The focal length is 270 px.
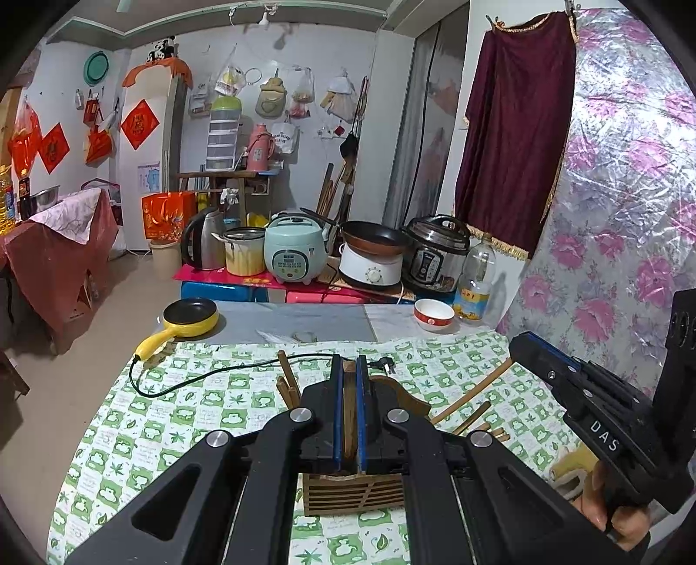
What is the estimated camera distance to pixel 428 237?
0.91 meters

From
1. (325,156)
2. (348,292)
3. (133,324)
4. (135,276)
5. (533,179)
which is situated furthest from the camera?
(325,156)

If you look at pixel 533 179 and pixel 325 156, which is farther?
pixel 325 156

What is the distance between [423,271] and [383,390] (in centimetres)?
86.7

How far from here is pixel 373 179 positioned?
2.09 metres

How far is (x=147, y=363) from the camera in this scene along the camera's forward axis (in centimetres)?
44.0

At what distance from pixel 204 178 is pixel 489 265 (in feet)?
6.89

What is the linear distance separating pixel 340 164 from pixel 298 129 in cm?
49.2

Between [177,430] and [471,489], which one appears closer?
[471,489]

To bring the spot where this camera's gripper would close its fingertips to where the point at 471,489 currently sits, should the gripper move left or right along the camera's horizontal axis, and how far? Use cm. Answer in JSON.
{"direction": "right", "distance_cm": 3.4}

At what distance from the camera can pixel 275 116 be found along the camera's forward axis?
181.6cm

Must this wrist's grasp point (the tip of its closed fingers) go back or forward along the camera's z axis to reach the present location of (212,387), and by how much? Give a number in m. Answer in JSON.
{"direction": "forward", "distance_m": 0.300}

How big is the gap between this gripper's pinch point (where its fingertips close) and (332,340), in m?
0.53

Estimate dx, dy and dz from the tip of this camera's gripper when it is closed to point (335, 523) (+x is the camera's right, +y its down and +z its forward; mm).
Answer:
(-18, 254, 117)

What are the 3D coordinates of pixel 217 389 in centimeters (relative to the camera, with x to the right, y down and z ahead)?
(-24.4, 17.2, 43.1)

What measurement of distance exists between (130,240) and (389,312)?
8.167 feet

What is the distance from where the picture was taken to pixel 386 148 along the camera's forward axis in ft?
6.41

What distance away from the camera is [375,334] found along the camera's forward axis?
70.1 cm

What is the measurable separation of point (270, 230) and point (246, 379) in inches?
20.58

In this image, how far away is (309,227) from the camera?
840 mm

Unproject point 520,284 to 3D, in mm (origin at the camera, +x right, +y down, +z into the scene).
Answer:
(517, -35, 690)

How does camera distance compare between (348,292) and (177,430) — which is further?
(348,292)

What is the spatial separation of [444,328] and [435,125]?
79.97 inches

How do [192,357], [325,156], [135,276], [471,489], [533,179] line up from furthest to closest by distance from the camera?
[325,156] → [135,276] → [533,179] → [192,357] → [471,489]

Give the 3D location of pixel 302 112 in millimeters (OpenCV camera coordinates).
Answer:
(-402, -1552, 1857)

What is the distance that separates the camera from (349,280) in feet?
3.01

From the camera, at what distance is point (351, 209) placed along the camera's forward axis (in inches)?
87.09
